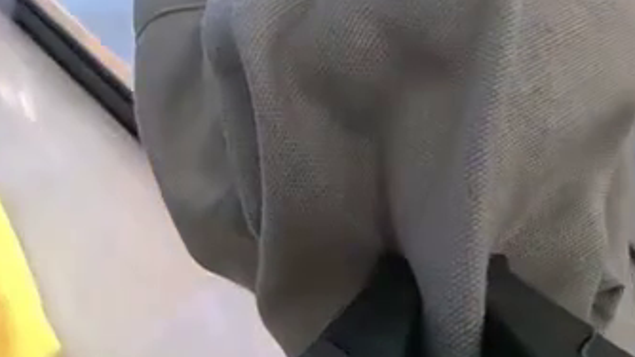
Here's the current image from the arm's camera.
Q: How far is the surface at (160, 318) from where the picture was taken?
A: around 40.4 centimeters
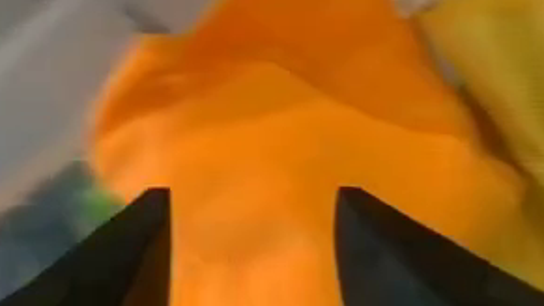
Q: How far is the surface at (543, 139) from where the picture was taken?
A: around 18.5 centimeters
